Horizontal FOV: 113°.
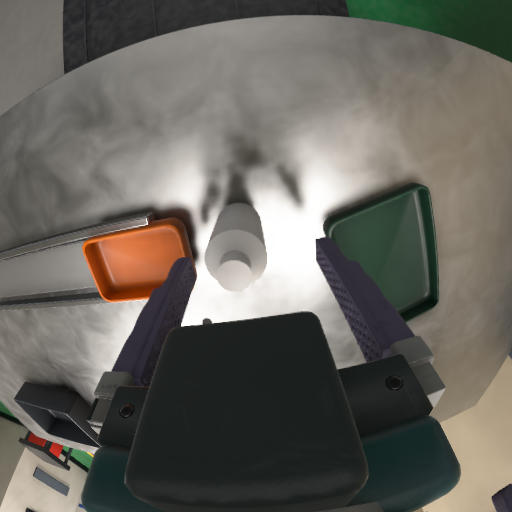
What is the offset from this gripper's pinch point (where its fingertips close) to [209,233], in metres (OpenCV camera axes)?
(-0.037, -0.020, 0.044)

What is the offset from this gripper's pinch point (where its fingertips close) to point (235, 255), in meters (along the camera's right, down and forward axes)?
(-0.009, -0.002, -0.036)

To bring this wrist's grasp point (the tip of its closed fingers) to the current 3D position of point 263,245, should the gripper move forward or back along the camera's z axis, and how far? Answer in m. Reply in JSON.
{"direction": "back", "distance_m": 0.025}

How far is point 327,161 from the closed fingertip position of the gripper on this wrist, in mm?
97

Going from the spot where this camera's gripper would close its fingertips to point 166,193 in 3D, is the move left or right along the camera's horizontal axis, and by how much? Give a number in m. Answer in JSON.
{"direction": "left", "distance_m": 0.070}

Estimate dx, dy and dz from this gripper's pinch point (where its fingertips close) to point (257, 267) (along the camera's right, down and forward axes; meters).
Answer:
(0.002, 0.005, -0.024)

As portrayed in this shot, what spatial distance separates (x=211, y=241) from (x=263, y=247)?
1.14 inches

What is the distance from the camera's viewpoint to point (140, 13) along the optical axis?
2.167 ft

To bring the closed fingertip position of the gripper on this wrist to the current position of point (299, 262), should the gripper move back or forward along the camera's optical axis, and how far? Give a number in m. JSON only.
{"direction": "forward", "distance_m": 0.057}

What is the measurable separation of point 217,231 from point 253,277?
0.033 m

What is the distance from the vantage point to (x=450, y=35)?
695 mm

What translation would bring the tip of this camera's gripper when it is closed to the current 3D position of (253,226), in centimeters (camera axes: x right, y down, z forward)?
(0.0, -1.9, -1.3)

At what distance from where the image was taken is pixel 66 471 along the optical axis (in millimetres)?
2308

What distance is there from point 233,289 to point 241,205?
0.079m

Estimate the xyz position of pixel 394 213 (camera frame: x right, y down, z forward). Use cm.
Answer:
(12.2, -3.7, 20.6)

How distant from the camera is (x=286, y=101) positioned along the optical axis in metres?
0.170

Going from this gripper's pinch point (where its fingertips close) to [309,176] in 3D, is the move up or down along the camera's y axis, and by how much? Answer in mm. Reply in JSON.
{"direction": "up", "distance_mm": 64}

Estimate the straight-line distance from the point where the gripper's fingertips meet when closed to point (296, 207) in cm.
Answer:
6.4

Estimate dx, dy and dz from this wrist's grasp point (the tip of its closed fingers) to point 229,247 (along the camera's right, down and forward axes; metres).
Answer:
(-0.013, -0.006, -0.031)

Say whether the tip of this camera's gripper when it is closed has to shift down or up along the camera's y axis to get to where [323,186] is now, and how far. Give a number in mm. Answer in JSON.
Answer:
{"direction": "up", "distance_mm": 57}
